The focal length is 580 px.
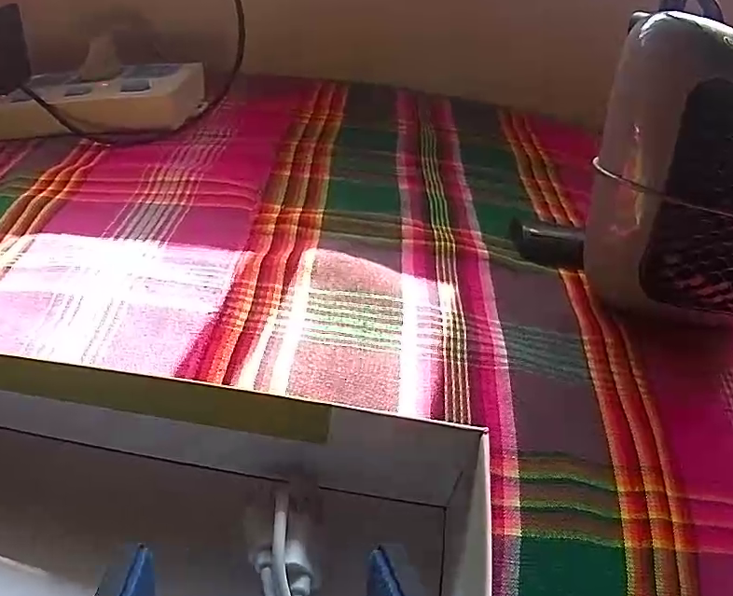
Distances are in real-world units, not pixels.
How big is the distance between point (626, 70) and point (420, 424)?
0.548 feet

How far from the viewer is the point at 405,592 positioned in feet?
0.302

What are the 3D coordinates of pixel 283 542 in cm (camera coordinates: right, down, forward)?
(-1.8, 5.5, 12.1)

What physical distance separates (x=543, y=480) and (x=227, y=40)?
39.9 cm

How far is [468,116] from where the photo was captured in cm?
41.1

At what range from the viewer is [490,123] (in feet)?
1.327

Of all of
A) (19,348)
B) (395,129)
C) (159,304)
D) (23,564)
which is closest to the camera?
(23,564)

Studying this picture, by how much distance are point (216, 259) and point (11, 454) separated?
11.7 centimetres

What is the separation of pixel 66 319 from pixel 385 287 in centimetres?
12.5

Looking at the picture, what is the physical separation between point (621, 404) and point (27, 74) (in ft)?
1.419

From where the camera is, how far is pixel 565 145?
0.399 m

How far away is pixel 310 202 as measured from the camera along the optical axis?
0.916ft

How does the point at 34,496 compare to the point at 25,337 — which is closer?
the point at 34,496

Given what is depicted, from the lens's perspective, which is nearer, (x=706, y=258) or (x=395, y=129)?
(x=706, y=258)

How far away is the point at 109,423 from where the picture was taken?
14.3 cm

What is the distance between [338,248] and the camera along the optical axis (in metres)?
0.247

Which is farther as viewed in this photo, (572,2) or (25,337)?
(572,2)

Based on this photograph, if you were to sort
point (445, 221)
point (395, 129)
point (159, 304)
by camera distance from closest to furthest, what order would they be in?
point (159, 304) < point (445, 221) < point (395, 129)

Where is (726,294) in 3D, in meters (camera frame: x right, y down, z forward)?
(0.163, -0.011, 0.222)

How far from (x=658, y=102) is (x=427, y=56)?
270 mm

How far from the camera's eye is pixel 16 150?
317mm

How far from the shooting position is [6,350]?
0.178m

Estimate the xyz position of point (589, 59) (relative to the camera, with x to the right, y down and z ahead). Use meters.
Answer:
(0.183, -0.195, 0.408)
